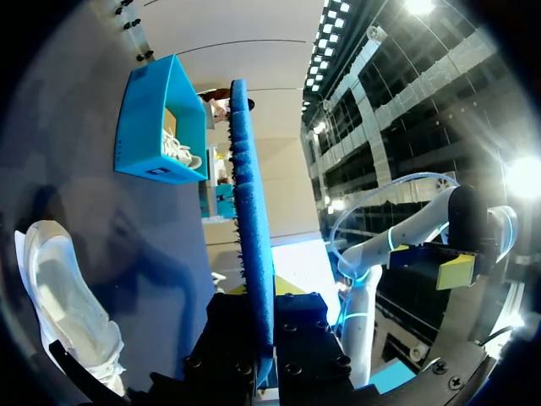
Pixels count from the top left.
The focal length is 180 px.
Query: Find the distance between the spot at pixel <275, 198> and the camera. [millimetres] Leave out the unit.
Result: 2469
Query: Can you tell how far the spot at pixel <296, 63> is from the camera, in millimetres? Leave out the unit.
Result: 1613
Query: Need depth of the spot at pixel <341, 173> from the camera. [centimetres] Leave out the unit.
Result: 591.6
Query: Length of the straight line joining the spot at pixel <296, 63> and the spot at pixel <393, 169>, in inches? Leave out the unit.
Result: 151.1
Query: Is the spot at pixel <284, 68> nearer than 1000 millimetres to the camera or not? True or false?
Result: False.
